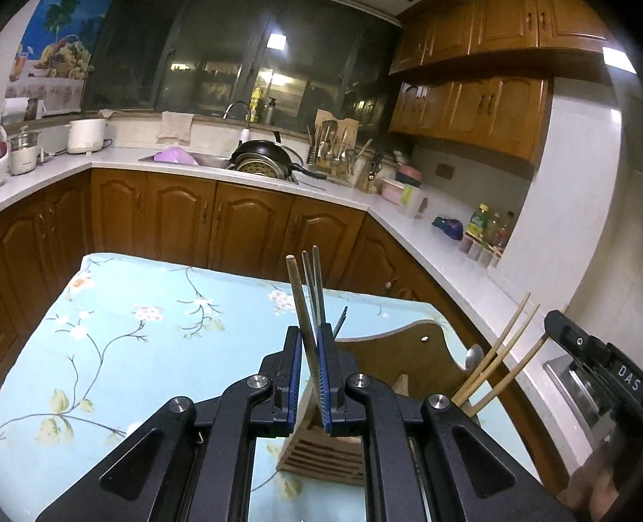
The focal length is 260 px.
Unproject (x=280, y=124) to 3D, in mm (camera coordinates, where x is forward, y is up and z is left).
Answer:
(1550, 928, 265)

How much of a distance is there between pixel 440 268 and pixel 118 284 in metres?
0.794

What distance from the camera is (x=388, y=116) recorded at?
167.4cm

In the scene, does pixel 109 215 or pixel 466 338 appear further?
pixel 109 215

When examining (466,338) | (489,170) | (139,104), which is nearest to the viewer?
(466,338)

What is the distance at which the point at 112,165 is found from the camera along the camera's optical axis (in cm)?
84.5

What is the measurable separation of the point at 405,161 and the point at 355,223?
87.6cm

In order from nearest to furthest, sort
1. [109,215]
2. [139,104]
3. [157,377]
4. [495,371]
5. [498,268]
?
[157,377] → [495,371] → [498,268] → [109,215] → [139,104]

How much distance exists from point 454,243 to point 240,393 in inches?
48.65

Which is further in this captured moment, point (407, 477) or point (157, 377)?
point (157, 377)

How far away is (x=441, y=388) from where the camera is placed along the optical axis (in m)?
0.194

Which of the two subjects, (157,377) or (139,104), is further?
(139,104)

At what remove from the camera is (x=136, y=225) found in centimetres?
101.5

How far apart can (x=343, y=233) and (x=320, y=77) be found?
3.840ft

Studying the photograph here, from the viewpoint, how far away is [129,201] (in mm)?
953

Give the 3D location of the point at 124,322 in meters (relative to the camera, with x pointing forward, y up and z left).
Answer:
(0.279, -0.086, 0.278)

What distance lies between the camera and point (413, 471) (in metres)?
0.040

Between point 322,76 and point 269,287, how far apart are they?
1.674 metres

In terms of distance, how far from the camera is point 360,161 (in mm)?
1560

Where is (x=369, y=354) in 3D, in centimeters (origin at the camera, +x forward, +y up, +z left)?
(18.8, -7.2, -3.8)

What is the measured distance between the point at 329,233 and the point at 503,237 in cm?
83.6

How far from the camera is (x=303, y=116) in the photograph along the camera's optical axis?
1559 mm

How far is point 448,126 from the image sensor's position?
1.050 meters
